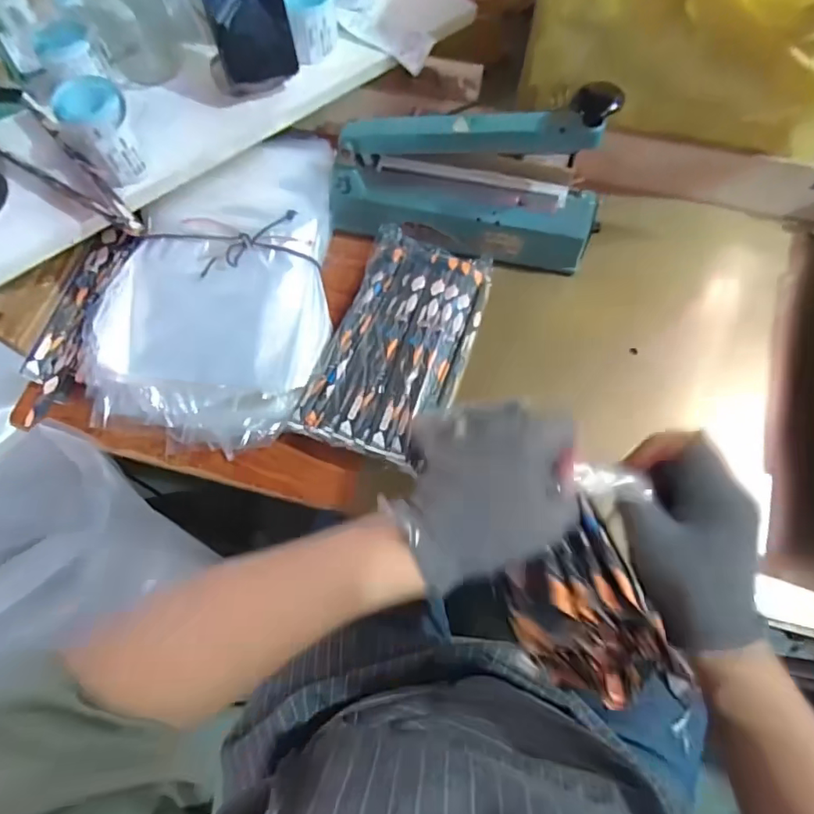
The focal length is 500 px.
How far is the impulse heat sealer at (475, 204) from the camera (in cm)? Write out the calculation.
Edge pixels: (329, 197), (596, 197)
Physical size ≈ 29.2 cm
Size in the image = 596 - 329 = 267 px
Depth = focal length * physical size / size in the image = 500 * 29.2 / 267 = 54.7 cm
